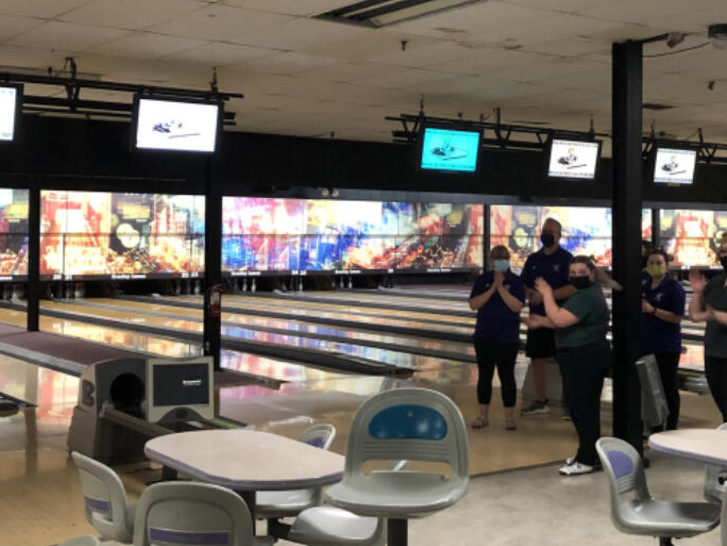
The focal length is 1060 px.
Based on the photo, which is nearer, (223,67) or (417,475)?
(417,475)

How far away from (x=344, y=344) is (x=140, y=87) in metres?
6.47

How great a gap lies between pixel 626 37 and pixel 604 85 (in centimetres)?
188

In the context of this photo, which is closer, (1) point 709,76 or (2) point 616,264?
(2) point 616,264

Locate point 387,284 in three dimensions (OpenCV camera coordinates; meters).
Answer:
(0.57, 0.27, 24.99)

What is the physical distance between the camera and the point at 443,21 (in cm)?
582

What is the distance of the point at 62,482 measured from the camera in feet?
19.4

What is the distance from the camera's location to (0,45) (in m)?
6.69

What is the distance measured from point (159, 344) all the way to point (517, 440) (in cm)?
763

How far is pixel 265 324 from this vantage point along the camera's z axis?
16.0m

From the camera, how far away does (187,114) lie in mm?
7230

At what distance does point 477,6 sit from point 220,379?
219 inches

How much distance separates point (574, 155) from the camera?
9.43 meters

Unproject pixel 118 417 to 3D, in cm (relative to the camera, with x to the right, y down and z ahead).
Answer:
(-138, 82, 613)

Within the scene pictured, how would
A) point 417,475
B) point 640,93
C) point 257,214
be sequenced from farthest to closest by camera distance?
1. point 257,214
2. point 640,93
3. point 417,475

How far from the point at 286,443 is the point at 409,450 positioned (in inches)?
27.7

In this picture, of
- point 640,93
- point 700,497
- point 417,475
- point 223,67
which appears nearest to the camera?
point 417,475

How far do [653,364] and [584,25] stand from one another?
202 cm

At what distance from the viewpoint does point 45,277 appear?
21.3 metres

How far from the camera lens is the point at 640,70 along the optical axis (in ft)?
20.6

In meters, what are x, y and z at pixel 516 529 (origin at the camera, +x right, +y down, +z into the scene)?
(0.70, 1.17, 4.83)

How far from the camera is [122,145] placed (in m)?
10.1

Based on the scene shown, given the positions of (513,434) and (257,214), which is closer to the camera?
(513,434)
